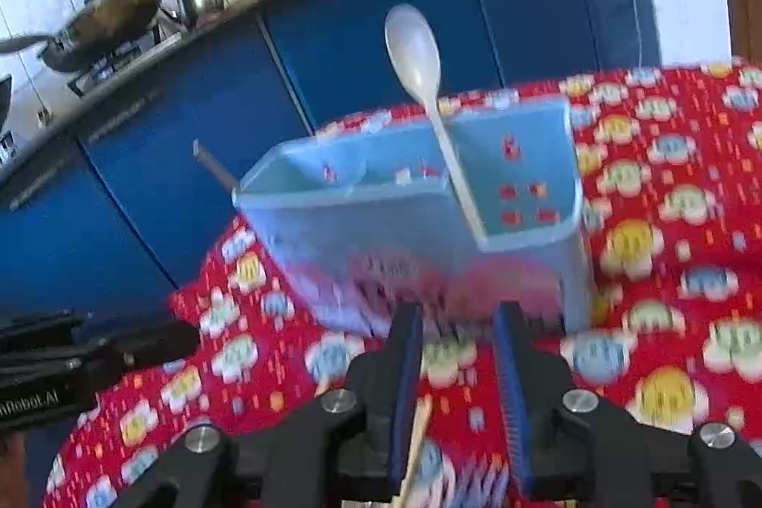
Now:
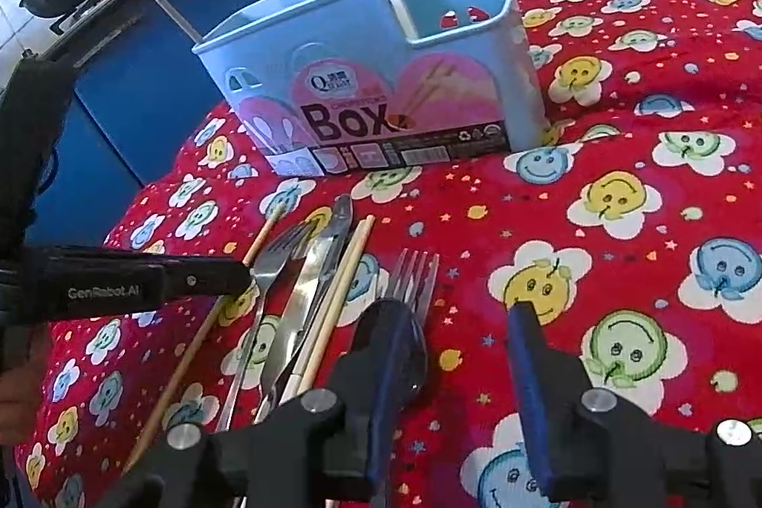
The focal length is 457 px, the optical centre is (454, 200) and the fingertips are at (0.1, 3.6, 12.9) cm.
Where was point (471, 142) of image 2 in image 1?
[528, 327]
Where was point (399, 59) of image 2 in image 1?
[466, 259]
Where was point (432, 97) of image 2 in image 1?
[494, 287]
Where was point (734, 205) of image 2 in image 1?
out of view
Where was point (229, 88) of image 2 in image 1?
[274, 244]
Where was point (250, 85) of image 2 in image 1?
[299, 251]
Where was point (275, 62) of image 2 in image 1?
[330, 242]
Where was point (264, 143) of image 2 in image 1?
[309, 296]
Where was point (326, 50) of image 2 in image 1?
[387, 240]
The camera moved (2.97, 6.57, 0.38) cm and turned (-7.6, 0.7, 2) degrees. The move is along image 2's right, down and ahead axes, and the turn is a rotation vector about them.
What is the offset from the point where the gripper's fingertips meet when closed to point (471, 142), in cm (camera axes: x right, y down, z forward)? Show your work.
In image 1: (528, 327)
Lens distortion: small
Without the rotation = (528, 327) rotated by (7.6, -0.7, -2) degrees = (524, 261)
Parallax in y = 261 - 142 = 119 px
Pixels from centre = 261 - 200 = 61 px
Depth = (focal length * move down - pixels from centre * move ahead) / parallax = (457 * 6.57 - 61 * 0.38) / 119 = (3002.49 - 23.18) / 119 = 2979.31 / 119 = 25.0 cm
Right of the camera = (x - centre x) * depth / focal length = (471 - 454) * 25.0 / 457 = 0.9 cm
Down from the camera = (y - centre y) * depth / focal length = (142 - 200) * 25.0 / 457 = -3.2 cm
Offset = (right, down, depth) - fingertips = (0.9, -3.2, 25.0) - (0.1, 3.6, 12.9) = (0.8, -6.8, 12.1) cm
Would the fingertips close on that exact spot? no
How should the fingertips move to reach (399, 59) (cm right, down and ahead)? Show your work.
In image 1: (466, 259)
Lens distortion: small
Without the rotation = (466, 259) rotated by (7.6, -0.7, -2) degrees = (461, 198)
Parallax in y = 198 - 59 = 139 px
Pixels from centre = 198 - 200 = -2 px
Depth = (focal length * move down - pixels from centre * move ahead) / parallax = (457 * 6.57 - (-2) * 0.38) / 139 = (3002.49 - (-0.76)) / 139 = 3003.25 / 139 = 21.6 cm
Right of the camera ≈ -2.7 cm
Down from the camera ≈ -7.0 cm
Offset = (right, down, depth) - fingertips = (-2.7, -7.0, 21.6) - (0.1, 3.6, 12.9) = (-2.8, -10.6, 8.7) cm
Would the fingertips close on that exact spot? no
